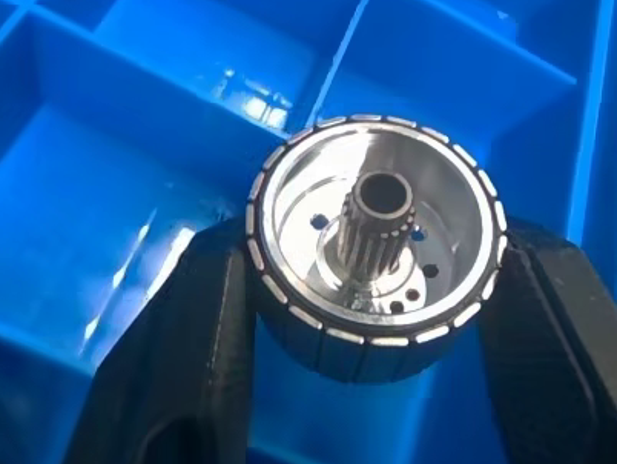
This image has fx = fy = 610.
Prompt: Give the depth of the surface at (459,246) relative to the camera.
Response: 90 millimetres

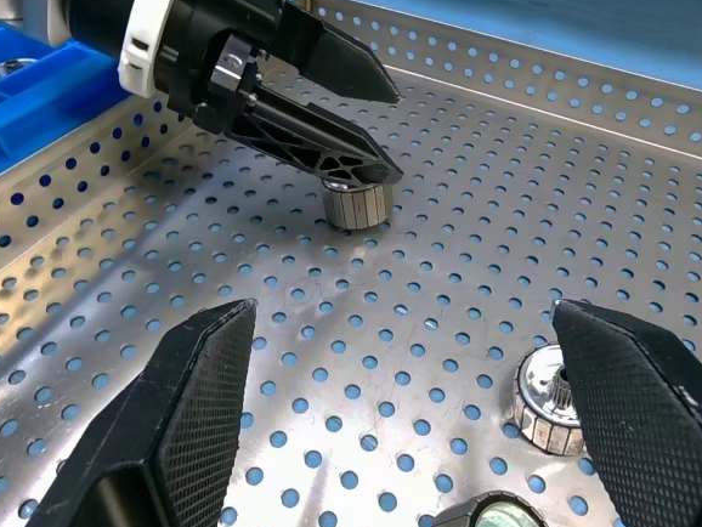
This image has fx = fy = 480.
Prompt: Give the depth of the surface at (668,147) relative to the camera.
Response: 311 millimetres

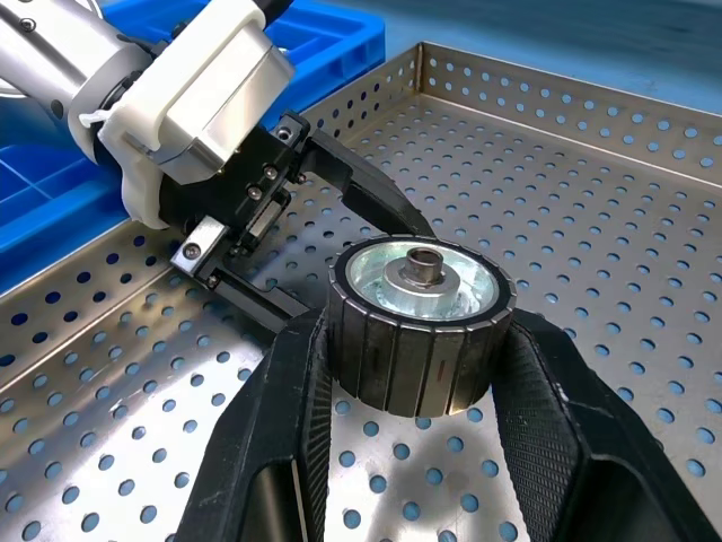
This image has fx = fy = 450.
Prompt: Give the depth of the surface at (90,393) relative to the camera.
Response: 194 millimetres

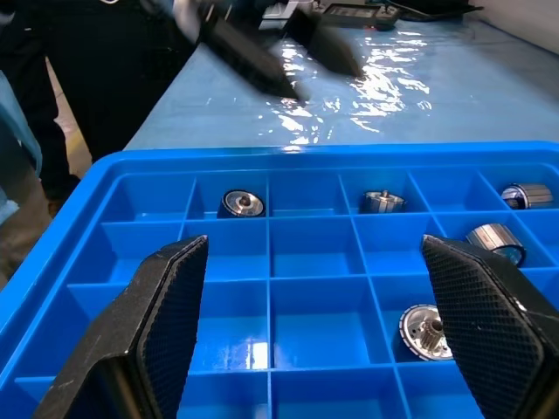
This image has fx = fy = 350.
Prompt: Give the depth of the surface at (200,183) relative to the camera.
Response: 246 millimetres

